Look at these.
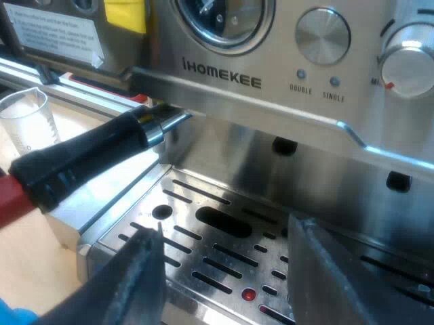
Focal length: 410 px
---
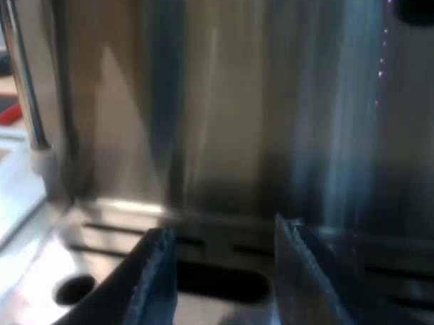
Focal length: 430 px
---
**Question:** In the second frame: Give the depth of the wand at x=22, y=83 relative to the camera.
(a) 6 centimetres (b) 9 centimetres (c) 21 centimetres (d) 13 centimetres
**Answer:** c

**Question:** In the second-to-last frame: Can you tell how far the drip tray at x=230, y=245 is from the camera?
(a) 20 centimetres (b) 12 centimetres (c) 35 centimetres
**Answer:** c

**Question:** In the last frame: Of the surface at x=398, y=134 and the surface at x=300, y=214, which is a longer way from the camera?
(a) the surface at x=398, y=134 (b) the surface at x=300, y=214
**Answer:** b

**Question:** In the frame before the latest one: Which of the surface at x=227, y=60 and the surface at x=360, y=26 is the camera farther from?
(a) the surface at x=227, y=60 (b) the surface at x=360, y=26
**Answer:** a

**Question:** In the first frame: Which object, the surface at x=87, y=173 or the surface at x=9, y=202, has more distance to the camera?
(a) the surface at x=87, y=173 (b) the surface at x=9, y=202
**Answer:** a

